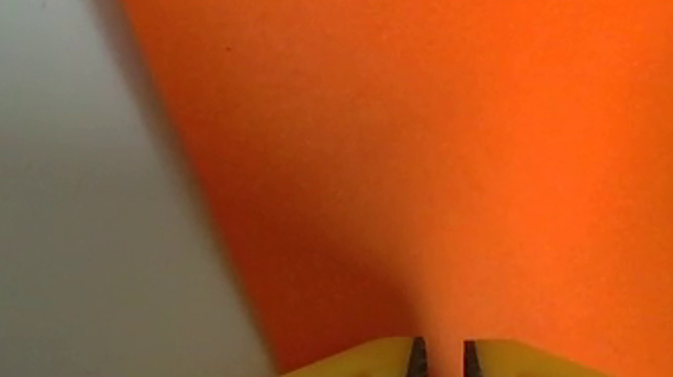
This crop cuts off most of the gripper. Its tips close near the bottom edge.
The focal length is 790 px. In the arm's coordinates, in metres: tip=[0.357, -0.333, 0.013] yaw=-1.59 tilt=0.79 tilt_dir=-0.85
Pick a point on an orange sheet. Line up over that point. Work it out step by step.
Orange sheet: pixel (448, 40)
Where the gripper would land: (432, 368)
Error right in the image: about -0.001 m
Error up in the image: about 0.039 m
Image right, in the arm's axes = (cos(yaw), sin(yaw)) = (cos(-1.59), sin(-1.59)) = (-0.019, -1.000)
Image up, in the arm's axes = (-sin(yaw), cos(yaw)) = (1.000, -0.019)
Move = error right * image right + error up * image up = -0.001 * (-0.019, -1.000) + 0.039 * (1.000, -0.019) = (0.039, 0.000) m
Target = tip + move = (0.357, -0.333) + (0.039, 0.000) = (0.396, -0.333) m
Distance to move = sqrt(0.039^2 + 0.000^2) = 0.039 m
Lined up before moving (within 0.02 m)? 0.039 >= 0.02, so no
